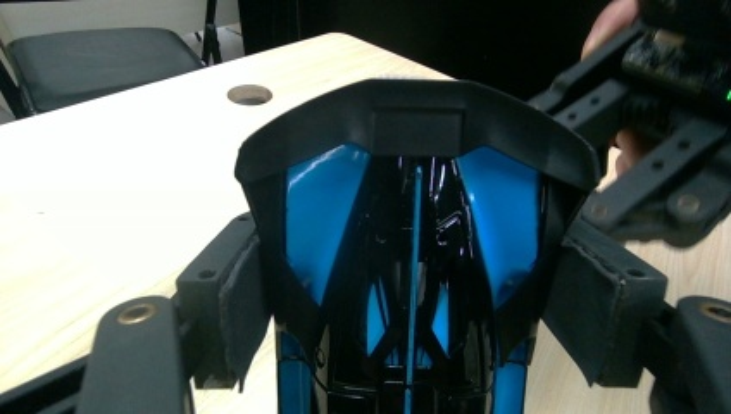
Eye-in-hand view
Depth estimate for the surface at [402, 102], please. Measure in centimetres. about 6.3 cm
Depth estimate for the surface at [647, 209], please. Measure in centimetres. about 11.5 cm
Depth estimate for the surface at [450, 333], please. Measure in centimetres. about 7.4 cm
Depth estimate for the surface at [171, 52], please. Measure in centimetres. about 101.0 cm
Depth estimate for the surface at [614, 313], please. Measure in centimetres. about 6.0 cm
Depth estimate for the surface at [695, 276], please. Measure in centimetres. about 30.7 cm
